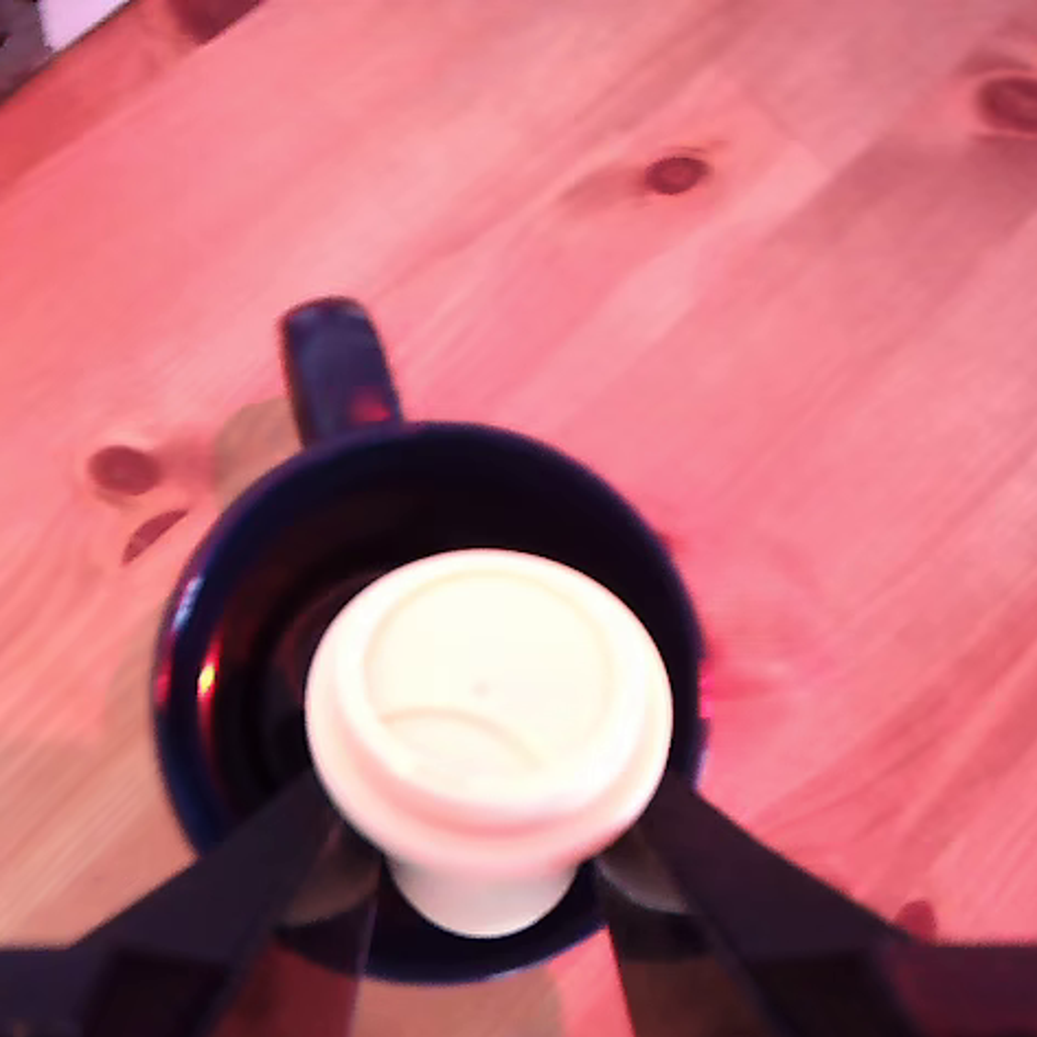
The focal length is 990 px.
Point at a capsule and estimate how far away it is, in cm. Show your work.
Location: (492, 707)
Endpoints: (355, 828), (632, 615)
Size in pixels = √((632 - 355)² + (828 - 615)²) = 349 px
Real size ≈ 3.4 cm
Distance = focal length × real size / size in pixels = 990 × 3.4 / 349 = 9.6 cm
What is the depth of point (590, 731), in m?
0.092
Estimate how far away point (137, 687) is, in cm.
23.2
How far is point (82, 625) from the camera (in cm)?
23.3
